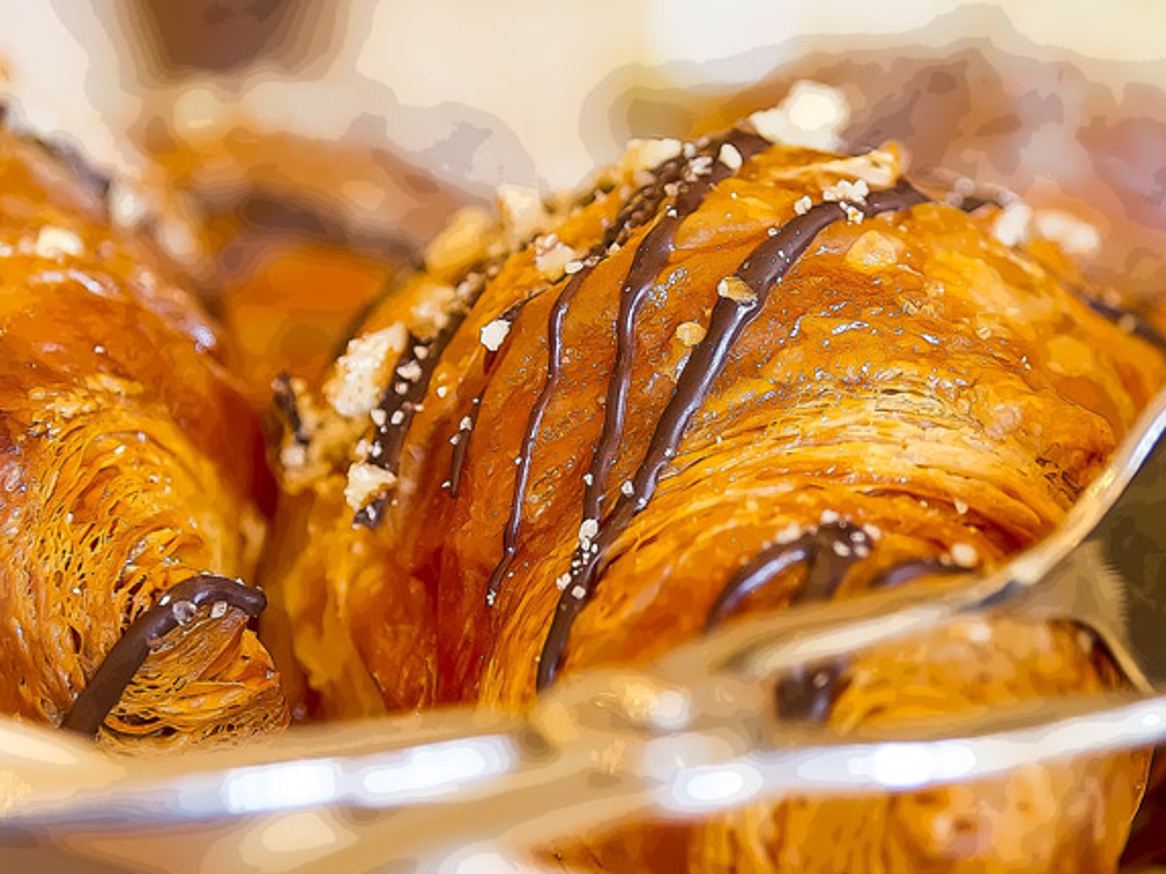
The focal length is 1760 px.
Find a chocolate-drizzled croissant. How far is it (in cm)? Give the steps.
Location: (728, 498)
Endpoints: (380, 308), (1144, 760)
Apparent span = sqrt((1144 - 380)^2 + (760 - 308)^2) = 888 px
Actual span: about 9.5 cm
Depth = focal length * actual span / apparent span = 1760 * 9.5 / 888 = 18.8 cm
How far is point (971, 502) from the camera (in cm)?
17.6
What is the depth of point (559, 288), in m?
0.20
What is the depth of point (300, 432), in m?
0.21
